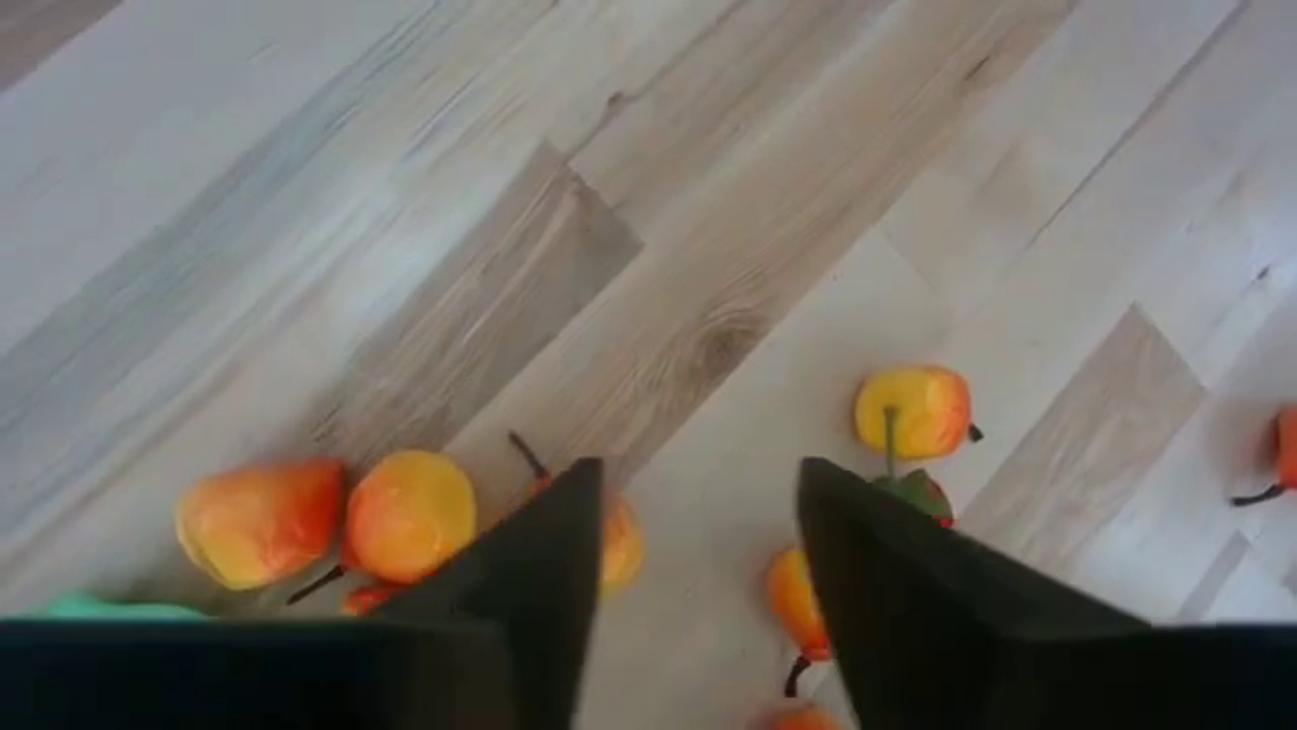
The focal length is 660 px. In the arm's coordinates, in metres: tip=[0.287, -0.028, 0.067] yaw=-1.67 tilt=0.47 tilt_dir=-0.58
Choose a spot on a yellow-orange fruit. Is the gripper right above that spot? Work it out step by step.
Yellow-orange fruit: at (258, 514)
Spot straight below the gripper: (624, 456)
Error right in the picture: about -0.087 m
Error up in the picture: about -0.010 m
Picture right, in the arm's axes = (cos(yaw), sin(yaw)) = (cos(-1.67), sin(-1.67)) = (-0.099, -0.995)
Picture up, in the arm's axes = (-sin(yaw), cos(yaw)) = (0.995, -0.099)
Move = error right * picture right + error up * picture up = -0.087 * (-0.099, -0.995) + (-0.010) * (0.995, -0.099) = (-0.001, 0.088) m
Goal = tip + move = (0.287, -0.028) + (-0.001, 0.088) = (0.286, 0.060) m
Distance to move = sqrt((-0.001)^2 + 0.088^2) = 0.088 m
Lined up (within 0.02 m)? 0.088 >= 0.02, so no
